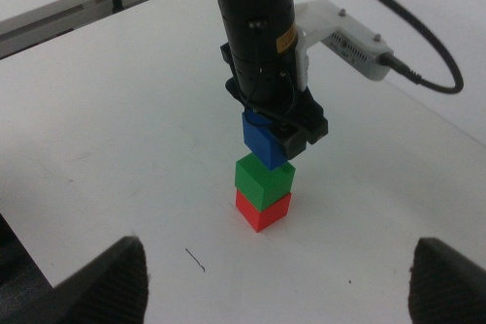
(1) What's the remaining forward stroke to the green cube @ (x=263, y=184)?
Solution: 342 millimeters
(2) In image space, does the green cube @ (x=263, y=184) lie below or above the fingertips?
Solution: above
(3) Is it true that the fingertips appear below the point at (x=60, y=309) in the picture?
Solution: no
